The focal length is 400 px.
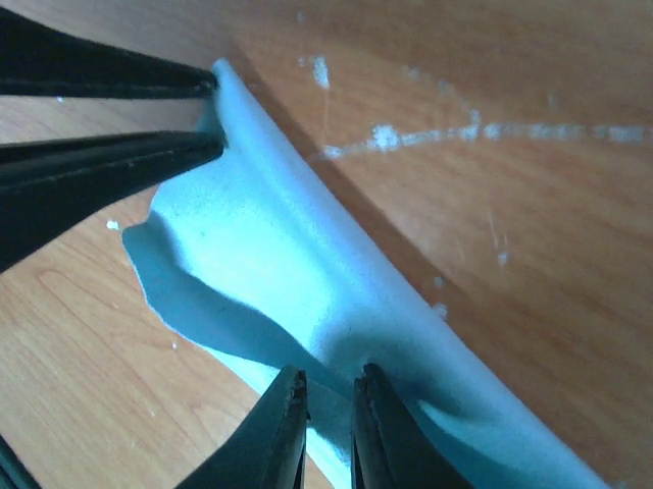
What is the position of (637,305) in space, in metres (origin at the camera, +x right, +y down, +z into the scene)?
(0.053, 0.011, 0.067)

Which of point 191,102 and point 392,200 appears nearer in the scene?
point 392,200

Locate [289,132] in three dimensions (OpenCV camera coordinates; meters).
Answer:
(-0.009, -0.026, 0.095)

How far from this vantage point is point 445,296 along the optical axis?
0.274 ft

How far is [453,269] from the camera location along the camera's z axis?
8.2 centimetres

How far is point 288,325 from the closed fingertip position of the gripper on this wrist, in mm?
18

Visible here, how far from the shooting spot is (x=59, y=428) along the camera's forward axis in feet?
0.613

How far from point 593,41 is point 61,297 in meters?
0.189

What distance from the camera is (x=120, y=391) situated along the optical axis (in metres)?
0.154

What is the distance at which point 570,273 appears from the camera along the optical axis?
7.1 centimetres

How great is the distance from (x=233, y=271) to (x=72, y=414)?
0.432ft

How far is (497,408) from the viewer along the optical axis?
0.078 meters

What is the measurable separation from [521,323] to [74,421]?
0.193 meters

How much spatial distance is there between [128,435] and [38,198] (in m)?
0.130

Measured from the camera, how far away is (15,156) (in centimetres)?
6.7

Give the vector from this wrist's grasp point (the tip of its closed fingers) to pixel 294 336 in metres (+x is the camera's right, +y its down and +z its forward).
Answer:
(-0.010, -0.008, 0.007)

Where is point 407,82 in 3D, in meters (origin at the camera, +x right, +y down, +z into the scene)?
(0.016, -0.032, 0.079)

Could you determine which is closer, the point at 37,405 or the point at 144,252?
the point at 144,252

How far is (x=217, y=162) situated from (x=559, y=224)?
0.078 meters

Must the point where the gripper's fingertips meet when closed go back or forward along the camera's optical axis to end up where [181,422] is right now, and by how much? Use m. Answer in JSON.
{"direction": "forward", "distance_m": 0.042}

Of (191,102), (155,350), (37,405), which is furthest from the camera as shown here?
(37,405)

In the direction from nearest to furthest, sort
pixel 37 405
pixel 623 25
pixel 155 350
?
pixel 623 25, pixel 155 350, pixel 37 405

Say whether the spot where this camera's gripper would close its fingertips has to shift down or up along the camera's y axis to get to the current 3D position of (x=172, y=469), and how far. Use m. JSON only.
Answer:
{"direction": "down", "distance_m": 0.052}

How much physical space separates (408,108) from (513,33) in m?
0.022

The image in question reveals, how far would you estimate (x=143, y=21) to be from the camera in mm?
111

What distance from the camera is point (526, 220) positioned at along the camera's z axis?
0.073 m

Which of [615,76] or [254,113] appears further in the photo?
[254,113]
